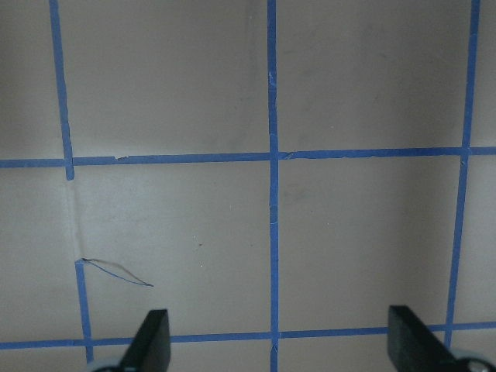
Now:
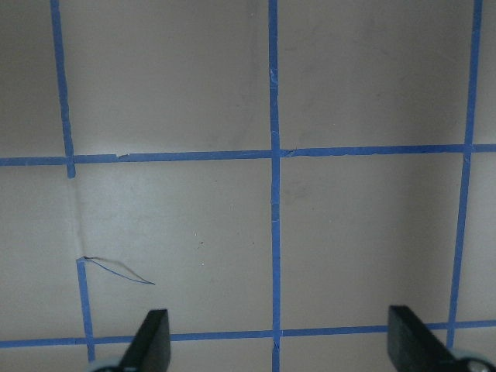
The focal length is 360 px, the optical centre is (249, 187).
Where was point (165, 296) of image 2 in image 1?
[164, 298]
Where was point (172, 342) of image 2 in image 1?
[172, 344]
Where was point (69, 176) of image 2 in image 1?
[68, 178]
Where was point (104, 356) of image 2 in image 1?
[103, 357]
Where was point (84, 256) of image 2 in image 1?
[83, 258]
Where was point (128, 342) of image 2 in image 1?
[127, 344]
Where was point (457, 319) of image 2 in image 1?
[455, 321]
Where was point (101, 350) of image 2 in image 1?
[99, 352]
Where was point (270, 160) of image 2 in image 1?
[268, 162]
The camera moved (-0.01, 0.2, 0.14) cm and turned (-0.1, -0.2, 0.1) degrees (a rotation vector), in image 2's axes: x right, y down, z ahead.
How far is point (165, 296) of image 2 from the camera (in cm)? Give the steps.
In image 1: (164, 298)
Lens distortion: small
With the camera's turn undone = (164, 298) rotated by (0.1, 0.2, -0.1) degrees = (166, 297)
Disparity in x = 166 - 165 = 1 px, too small to triangulate
Depth by eye ≈ 46.7 cm
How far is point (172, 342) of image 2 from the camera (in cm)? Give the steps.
In image 1: (172, 344)
Lens distortion: small
With the camera's turn undone = (172, 344) rotated by (0.1, 0.2, -0.1) degrees = (174, 343)
Disparity in x = 174 - 172 = 2 px, too small to triangulate
Depth by eye ≈ 48.1 cm
